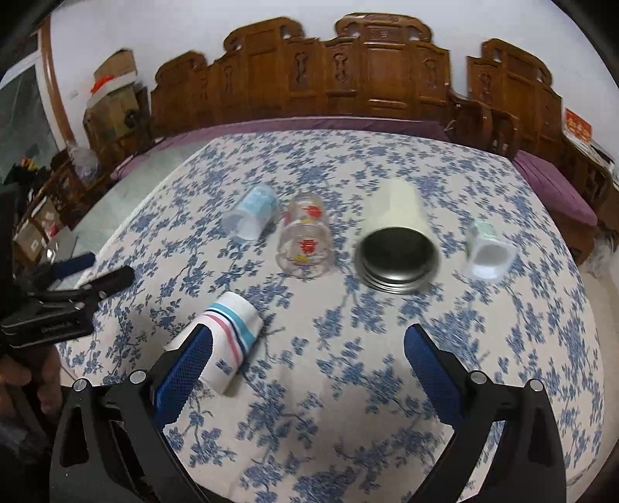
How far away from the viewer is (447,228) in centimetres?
31.9

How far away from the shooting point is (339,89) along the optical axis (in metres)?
1.038

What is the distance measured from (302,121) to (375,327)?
116.3 centimetres

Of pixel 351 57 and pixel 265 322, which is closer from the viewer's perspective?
pixel 265 322

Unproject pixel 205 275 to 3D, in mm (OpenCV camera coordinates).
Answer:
(-143, 21, 308)

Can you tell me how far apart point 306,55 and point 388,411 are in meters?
1.495

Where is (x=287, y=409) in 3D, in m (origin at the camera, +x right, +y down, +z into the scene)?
(-0.019, 0.137, 0.188)

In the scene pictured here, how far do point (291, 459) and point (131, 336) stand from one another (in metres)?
0.257

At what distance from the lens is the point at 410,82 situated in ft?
2.943

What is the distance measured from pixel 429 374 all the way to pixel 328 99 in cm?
137.2

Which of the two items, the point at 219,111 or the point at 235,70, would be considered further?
the point at 219,111

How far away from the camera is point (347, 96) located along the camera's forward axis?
1.051 m

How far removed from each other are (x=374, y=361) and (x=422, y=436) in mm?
93

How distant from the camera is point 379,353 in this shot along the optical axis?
0.216 m

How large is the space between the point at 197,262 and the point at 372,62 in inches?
50.78

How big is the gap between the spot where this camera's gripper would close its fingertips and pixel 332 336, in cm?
11.6

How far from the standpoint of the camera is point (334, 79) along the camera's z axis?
39.77 inches

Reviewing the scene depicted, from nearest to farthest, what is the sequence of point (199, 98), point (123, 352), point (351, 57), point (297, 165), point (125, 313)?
1. point (123, 352)
2. point (125, 313)
3. point (297, 165)
4. point (351, 57)
5. point (199, 98)

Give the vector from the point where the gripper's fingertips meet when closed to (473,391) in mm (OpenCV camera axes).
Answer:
(56, 9, -71)

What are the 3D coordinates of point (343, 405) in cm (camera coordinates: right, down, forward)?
(3.2, 13.2, 18.6)

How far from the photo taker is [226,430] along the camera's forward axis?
0.175 metres

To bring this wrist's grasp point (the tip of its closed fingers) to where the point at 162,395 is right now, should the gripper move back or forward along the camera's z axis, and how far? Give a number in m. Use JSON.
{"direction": "back", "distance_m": 0.068}

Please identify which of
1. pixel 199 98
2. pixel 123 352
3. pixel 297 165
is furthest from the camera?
pixel 199 98

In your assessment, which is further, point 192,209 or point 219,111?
point 219,111

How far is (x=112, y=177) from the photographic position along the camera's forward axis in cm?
114.8

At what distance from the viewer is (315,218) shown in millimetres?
271

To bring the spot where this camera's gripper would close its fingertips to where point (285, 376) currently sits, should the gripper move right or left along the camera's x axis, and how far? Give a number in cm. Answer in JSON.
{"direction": "left", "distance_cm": 2.3}
